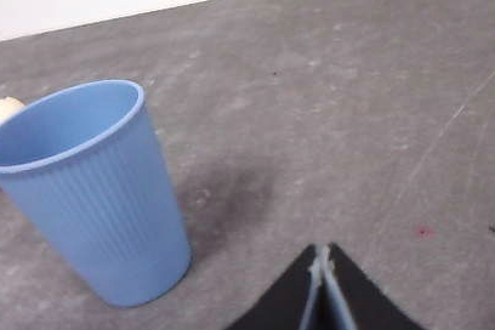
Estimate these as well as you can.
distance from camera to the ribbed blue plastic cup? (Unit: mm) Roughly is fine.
242 mm.
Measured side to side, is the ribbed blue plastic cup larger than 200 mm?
No.
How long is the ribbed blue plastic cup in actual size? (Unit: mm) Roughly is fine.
122 mm.
